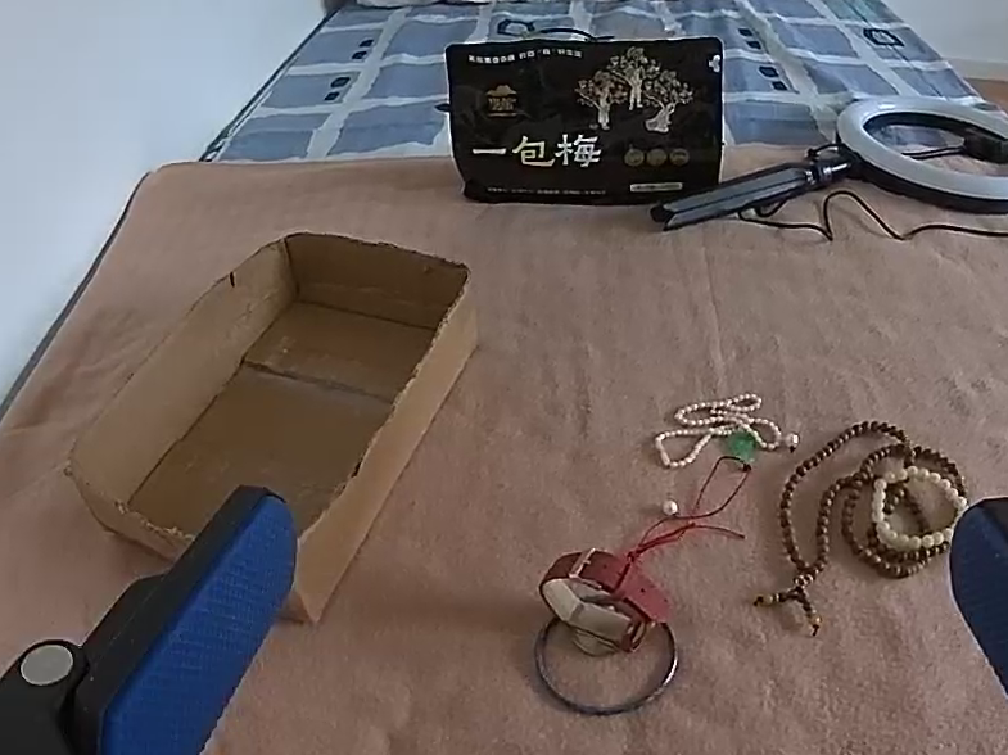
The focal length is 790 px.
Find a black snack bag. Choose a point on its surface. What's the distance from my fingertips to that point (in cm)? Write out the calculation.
Where the fingertips would meet: pixel (613, 479), depth ≈ 13.1 cm
Black snack bag: pixel (551, 121), depth ≈ 67.6 cm
Ahead = object depth - fingertip depth = 67.6 - 13.1 = 54.5 cm
Right of the fingertips ≈ -5.4 cm
Down from the fingertips ≈ -16.6 cm
Total distance = √(ahead² + right² + down²) = √(54.5² + (-5.4)² + (-16.6)²) = 57.2 cm
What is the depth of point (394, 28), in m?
1.19
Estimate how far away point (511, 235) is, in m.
0.68
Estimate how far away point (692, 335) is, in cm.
57.1
